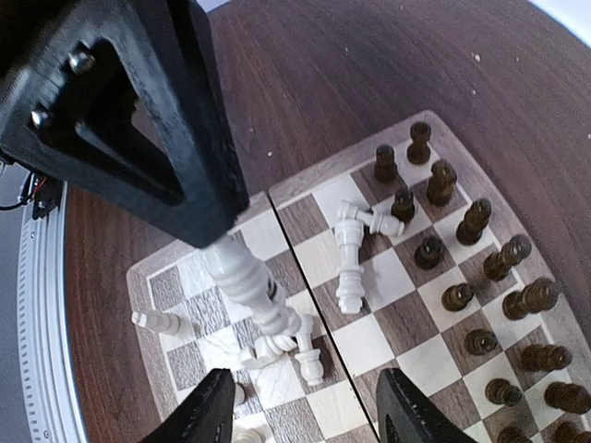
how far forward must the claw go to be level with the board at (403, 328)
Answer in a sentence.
The axial distance from the jaws to the board at (403, 328) is 6.7 cm.

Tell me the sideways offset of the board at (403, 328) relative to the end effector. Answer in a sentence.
The lateral offset of the board at (403, 328) from the gripper fingertips is 5.8 cm right.

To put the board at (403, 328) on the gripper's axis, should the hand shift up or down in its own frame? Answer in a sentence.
For pointing at the board at (403, 328), the required vertical shift in the gripper frame is down.

